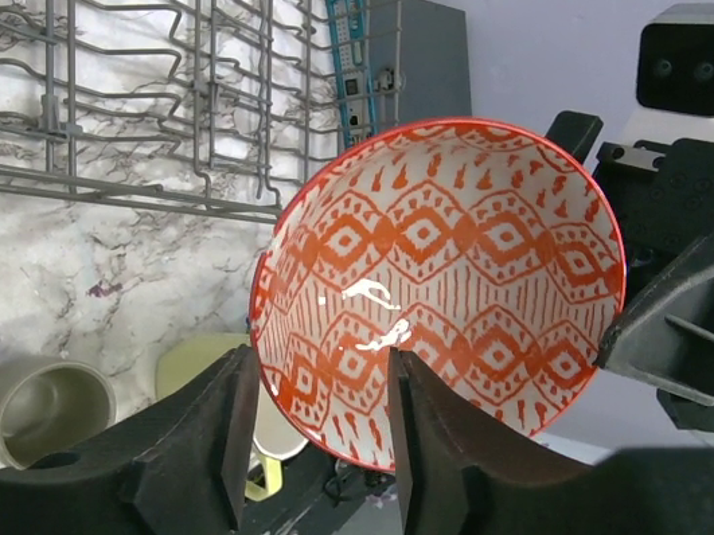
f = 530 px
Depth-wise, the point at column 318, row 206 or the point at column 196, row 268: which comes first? the point at column 318, row 206
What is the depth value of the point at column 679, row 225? 22.9 cm
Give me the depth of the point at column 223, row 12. 44.1 cm
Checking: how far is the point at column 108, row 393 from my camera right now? 30.9 cm
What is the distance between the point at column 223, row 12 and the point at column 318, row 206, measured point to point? 34.8 cm
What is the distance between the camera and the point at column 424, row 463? 9.8 cm
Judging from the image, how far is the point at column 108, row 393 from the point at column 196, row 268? 14.5 cm
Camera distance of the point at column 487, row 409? 19.2 cm
